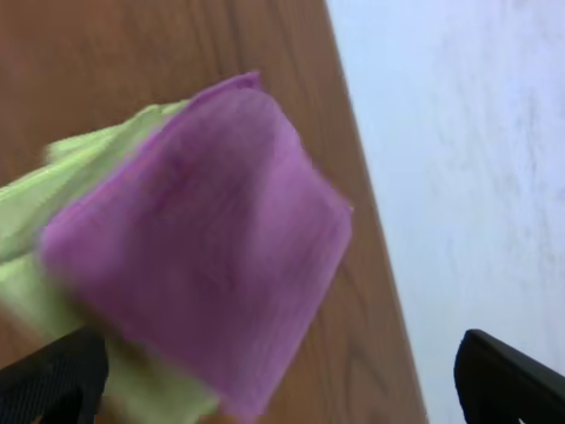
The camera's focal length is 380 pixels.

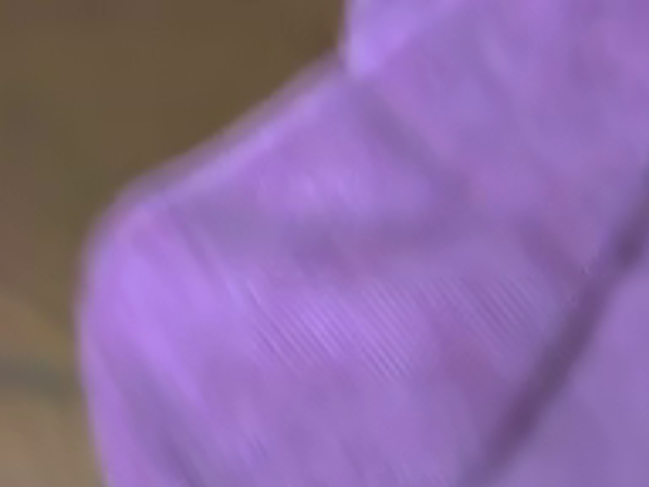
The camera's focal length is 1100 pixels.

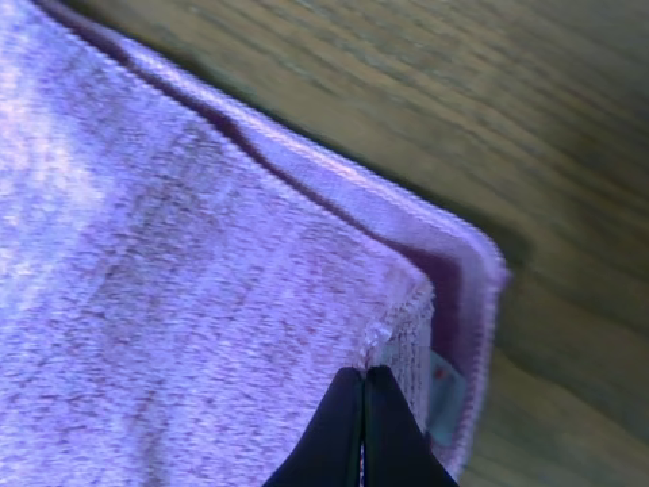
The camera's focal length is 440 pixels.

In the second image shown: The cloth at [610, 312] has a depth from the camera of 11.2 inches.
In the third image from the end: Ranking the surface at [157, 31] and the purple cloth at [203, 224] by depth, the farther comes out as the surface at [157, 31].
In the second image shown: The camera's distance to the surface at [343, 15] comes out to 13.1 inches.
